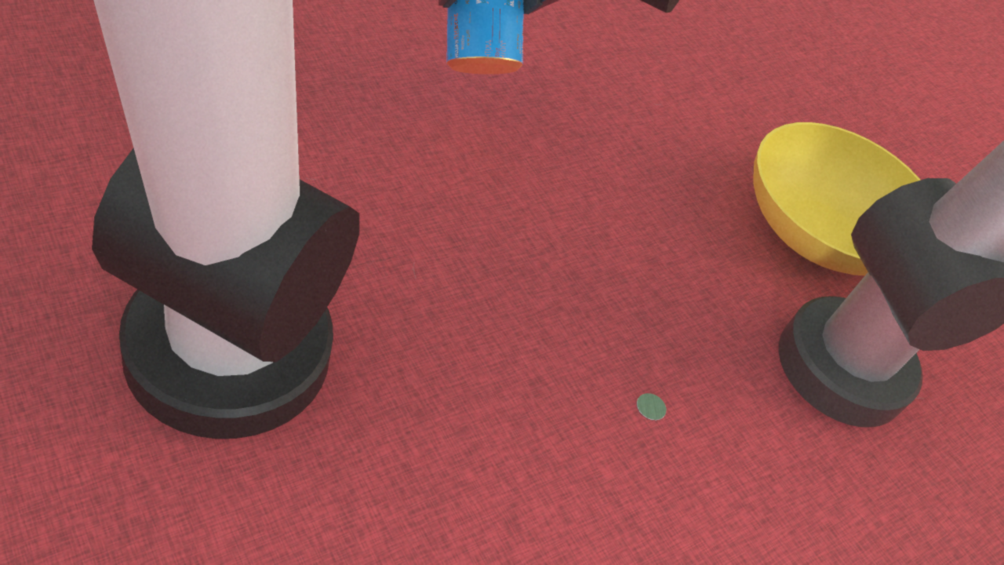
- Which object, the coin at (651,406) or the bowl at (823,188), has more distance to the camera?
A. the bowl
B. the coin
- A.
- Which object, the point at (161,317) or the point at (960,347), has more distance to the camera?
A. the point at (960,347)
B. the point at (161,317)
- A.
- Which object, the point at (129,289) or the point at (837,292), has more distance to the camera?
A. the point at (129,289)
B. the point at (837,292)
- B.
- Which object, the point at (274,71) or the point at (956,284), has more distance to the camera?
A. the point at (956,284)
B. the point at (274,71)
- A.
